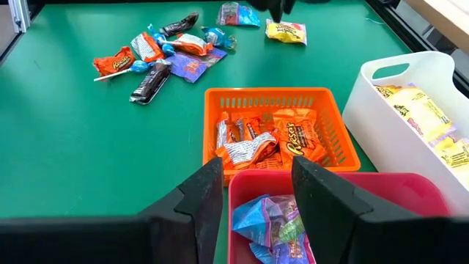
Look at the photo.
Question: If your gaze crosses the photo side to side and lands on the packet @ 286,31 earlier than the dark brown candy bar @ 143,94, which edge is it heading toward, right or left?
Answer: left

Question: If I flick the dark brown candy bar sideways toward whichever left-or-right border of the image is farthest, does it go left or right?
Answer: right

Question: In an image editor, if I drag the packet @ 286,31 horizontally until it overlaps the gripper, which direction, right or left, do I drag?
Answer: left

